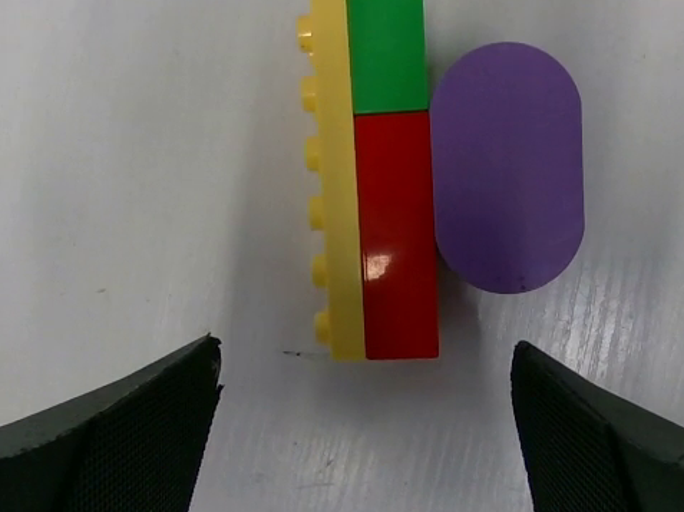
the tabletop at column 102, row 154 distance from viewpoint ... 18.8 centimetres.
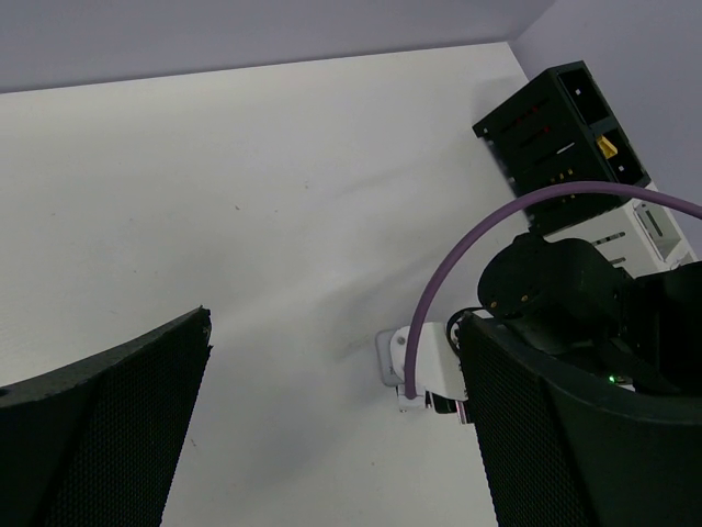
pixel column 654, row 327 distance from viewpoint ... 25.3 centimetres.
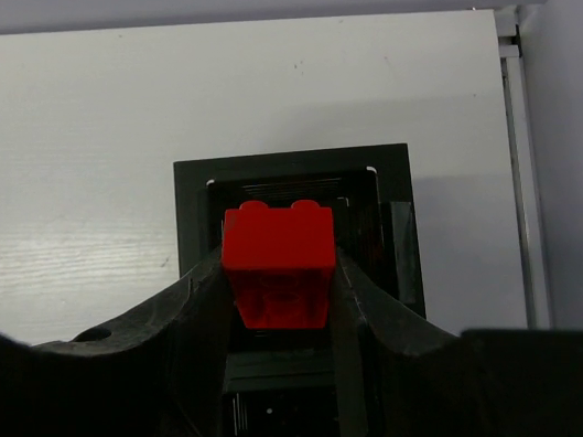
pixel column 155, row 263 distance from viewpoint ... 32.1 centimetres.
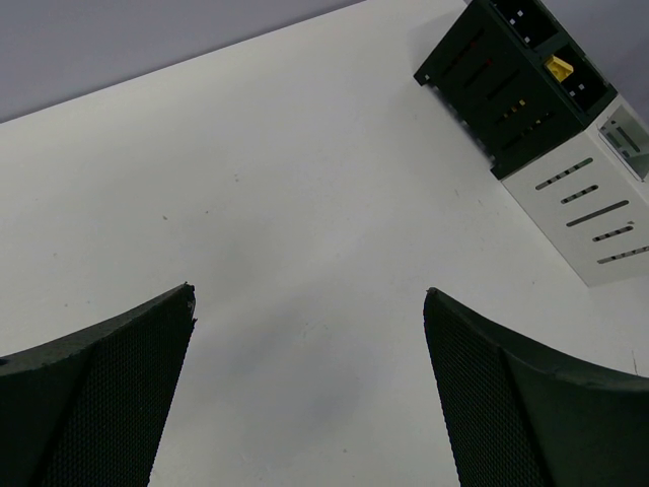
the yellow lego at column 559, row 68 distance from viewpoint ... 47.7 centimetres.
